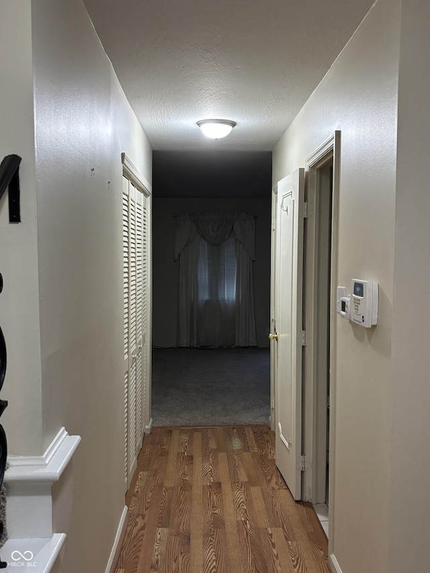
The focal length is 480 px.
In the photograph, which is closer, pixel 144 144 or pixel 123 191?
pixel 123 191

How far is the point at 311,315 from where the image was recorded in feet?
9.89

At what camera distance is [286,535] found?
2662mm

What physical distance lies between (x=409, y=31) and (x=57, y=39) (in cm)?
111

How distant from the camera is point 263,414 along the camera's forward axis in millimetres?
4781

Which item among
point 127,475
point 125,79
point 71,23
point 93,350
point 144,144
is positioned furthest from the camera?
point 144,144

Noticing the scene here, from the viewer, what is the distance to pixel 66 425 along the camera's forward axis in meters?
1.50

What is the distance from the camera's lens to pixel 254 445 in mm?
4012

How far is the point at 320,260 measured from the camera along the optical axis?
2982 mm

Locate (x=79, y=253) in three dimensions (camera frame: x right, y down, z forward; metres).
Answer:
(-0.48, -0.12, 1.68)

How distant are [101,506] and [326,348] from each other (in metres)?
1.65

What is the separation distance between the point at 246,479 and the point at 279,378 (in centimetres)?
75

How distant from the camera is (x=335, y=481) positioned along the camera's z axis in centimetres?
228

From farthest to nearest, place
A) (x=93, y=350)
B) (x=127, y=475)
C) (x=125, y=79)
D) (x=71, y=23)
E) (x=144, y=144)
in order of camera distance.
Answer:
(x=144, y=144) → (x=127, y=475) → (x=125, y=79) → (x=93, y=350) → (x=71, y=23)

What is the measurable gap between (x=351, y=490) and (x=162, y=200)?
262 inches

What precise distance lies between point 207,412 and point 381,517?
326cm

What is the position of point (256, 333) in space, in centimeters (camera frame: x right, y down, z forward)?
(72, 80, 814)

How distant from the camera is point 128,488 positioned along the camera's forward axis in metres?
3.15

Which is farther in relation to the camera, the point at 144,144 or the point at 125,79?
the point at 144,144

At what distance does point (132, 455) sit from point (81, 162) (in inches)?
91.1

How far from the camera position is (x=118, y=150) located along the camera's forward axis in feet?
8.18

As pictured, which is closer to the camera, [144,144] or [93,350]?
[93,350]

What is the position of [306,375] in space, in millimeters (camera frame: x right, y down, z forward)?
(587, 568, 3051)
